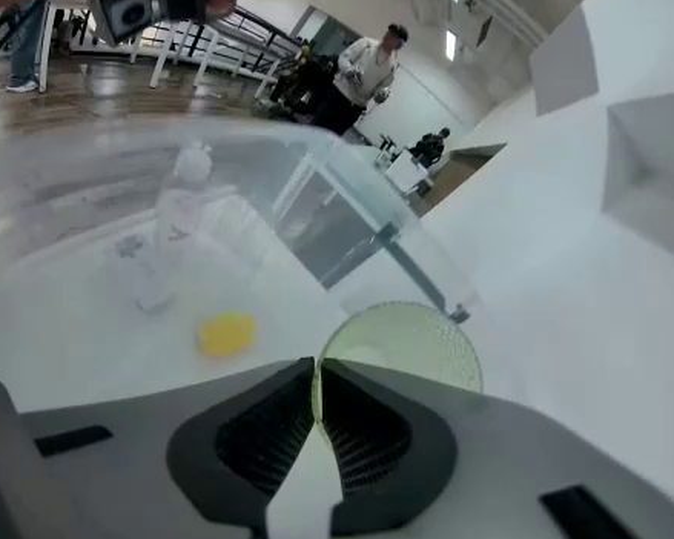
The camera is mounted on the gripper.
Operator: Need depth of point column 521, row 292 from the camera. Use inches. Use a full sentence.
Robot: The camera is separated from point column 521, row 292 by 16.8 inches.
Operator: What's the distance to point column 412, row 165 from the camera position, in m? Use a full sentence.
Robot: Point column 412, row 165 appears at a camera distance of 1.469 metres.
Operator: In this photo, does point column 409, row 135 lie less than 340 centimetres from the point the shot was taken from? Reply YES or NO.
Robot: NO
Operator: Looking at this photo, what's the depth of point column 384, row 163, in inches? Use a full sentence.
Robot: Point column 384, row 163 has a depth from the camera of 64.0 inches.
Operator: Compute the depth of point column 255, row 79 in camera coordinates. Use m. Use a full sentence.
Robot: The camera sees point column 255, row 79 at a depth of 3.302 metres.
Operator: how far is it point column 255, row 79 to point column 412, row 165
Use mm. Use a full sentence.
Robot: distance from point column 255, row 79 to point column 412, row 165 is roughly 3850 millimetres
